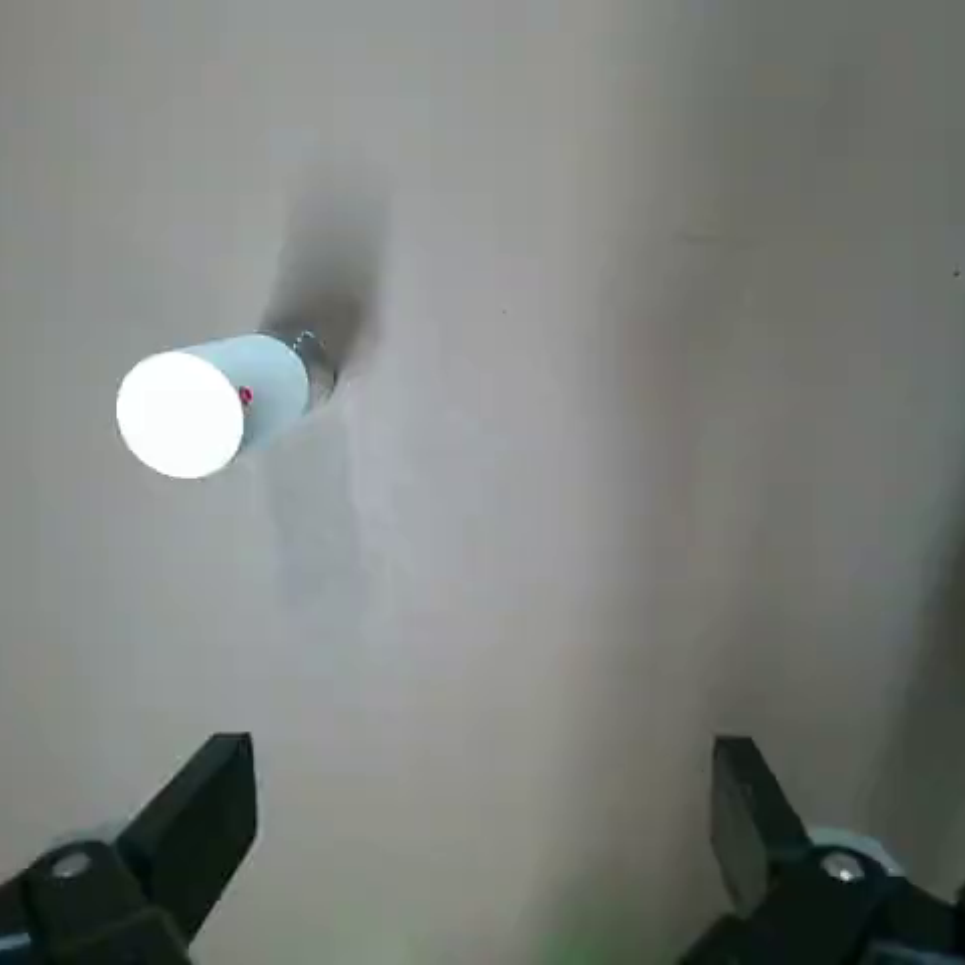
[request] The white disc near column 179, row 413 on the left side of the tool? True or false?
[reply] True.
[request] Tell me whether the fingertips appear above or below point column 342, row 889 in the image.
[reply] Above.
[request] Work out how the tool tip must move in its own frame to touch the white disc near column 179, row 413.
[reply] Left: 6.1 in, then up: 2.4 in, then forward: 8.1 in.
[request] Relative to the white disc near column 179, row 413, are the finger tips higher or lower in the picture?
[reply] Lower.
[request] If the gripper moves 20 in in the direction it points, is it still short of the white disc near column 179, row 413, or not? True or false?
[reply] False.
